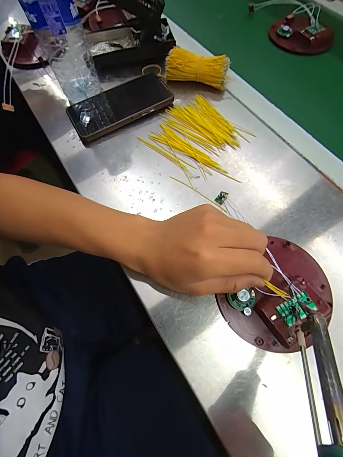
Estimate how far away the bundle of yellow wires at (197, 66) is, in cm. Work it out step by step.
Endpoints: (165, 60), (227, 71)
True size ≈ 10.3 cm
Size in pixels = √((227 - 165)² + (71 - 60)²) = 63 px
Focal length ≈ 220 px
Depth = focal length × true size / size in pixels = 220 × 10.3 / 63 = 36.0 cm
